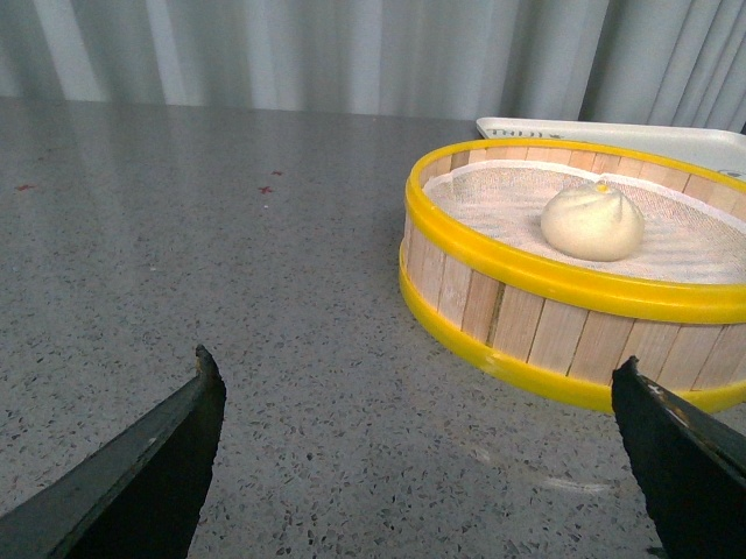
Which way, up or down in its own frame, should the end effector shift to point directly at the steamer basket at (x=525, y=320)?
down
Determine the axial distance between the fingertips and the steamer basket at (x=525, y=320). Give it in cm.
9.2
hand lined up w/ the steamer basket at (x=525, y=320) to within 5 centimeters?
no
